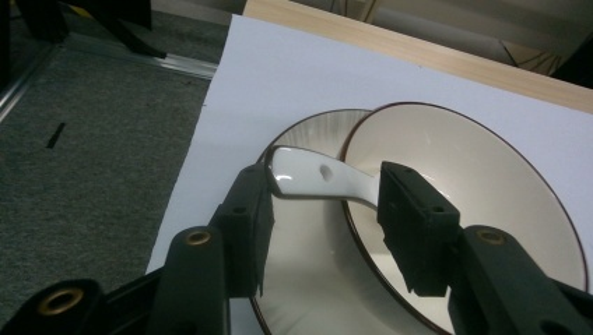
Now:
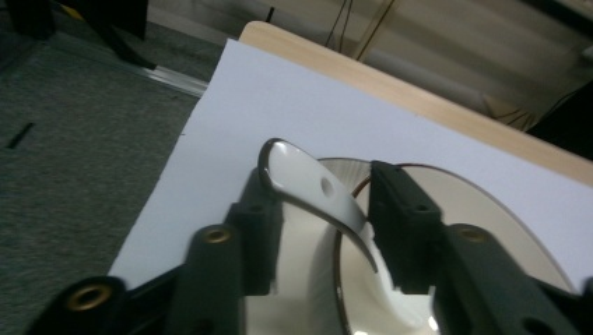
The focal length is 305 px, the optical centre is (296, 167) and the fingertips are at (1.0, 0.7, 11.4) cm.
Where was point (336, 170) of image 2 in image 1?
[343, 122]
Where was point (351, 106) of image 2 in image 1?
[356, 65]
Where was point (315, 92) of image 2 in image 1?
[320, 56]
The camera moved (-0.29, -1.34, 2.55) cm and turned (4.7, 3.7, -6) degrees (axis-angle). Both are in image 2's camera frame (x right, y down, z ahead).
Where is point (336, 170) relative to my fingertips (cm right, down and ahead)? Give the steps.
Match in image 1: (343, 122)
Lens distortion: small, but the shift is too small to rely on once the turn is undone
Estimated depth: about 18.8 cm
Right of the camera = (x - centre x) * depth / focal length = (336 - 296) * 18.8 / 305 = 2.5 cm
Down from the camera = (y - centre y) * depth / focal length = (170 - 167) * 18.8 / 305 = 0.2 cm
Offset = (right, down, depth) - fingertips = (2.5, 0.2, 18.8) - (1.0, 0.7, 11.4) = (1.5, -0.5, 7.4) cm
Is that point where the fingertips would close? no
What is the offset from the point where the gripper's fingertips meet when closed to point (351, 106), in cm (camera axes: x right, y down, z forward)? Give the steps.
Match in image 1: (356, 65)
Lens distortion: small
Corrected for the turn = (356, 65) rotated by (-4.7, -3.7, 6) degrees = (343, 99)
Disparity in x = 343 - 351 = -8 px, too small to triangulate
Estimated depth: about 28.3 cm
Right of the camera = (x - centre x) * depth / focal length = (351 - 296) * 28.3 / 305 = 5.1 cm
Down from the camera = (y - centre y) * depth / focal length = (106 - 167) * 28.3 / 305 = -5.7 cm
Offset = (right, down, depth) - fingertips = (5.1, -5.7, 28.3) - (1.0, 0.7, 11.4) = (4.1, -6.4, 16.9) cm
Is that point where the fingertips would close? no
